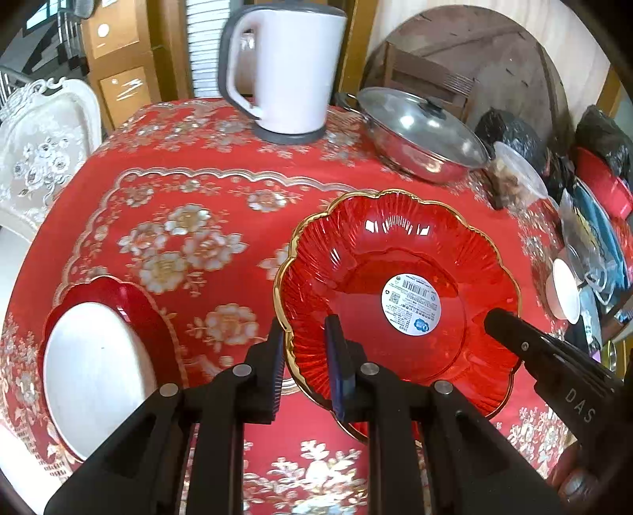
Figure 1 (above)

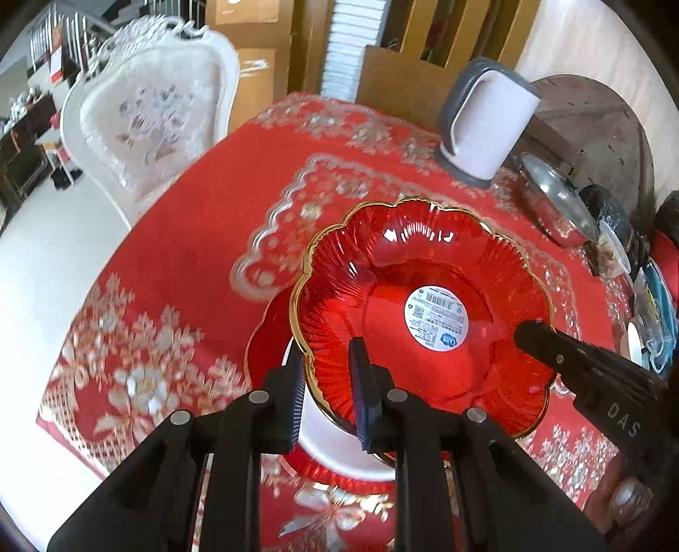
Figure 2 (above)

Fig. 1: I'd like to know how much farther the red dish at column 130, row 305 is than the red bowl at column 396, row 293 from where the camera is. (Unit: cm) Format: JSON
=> {"answer_cm": 3.8}
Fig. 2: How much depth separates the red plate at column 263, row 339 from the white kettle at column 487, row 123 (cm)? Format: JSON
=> {"answer_cm": 13.8}
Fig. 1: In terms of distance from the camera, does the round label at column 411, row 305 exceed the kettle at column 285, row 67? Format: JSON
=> {"answer": false}
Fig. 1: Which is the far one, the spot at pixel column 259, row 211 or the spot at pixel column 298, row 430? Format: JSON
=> {"answer": "spot at pixel column 259, row 211"}
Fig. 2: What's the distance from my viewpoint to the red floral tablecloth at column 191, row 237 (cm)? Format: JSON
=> {"answer_cm": 28.4}
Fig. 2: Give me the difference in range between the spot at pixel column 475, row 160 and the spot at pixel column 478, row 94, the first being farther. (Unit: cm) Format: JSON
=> {"answer_cm": 9.2}
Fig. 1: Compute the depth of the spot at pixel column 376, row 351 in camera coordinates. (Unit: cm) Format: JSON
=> {"answer_cm": 13.0}
